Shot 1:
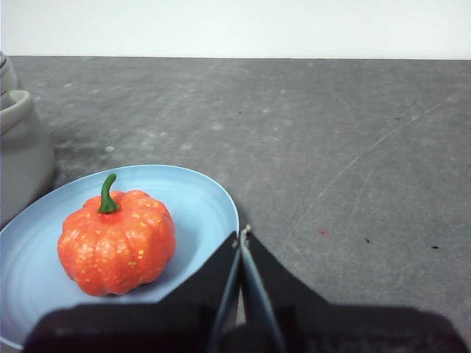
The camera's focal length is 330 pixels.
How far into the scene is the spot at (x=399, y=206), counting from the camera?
316 mm.
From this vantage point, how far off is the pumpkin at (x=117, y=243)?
223 mm.
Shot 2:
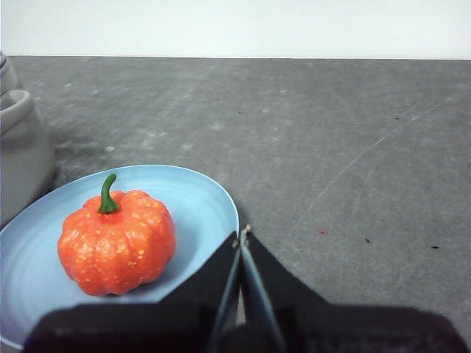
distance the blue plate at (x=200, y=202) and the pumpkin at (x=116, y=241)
113 mm.
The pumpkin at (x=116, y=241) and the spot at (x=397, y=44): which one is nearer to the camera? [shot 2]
The pumpkin at (x=116, y=241).
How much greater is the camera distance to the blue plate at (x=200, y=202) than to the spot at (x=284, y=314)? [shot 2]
260 mm.
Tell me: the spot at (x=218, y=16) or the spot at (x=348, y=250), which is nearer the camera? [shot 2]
The spot at (x=348, y=250).
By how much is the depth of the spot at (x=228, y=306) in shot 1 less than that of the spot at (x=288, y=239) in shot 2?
195 mm.
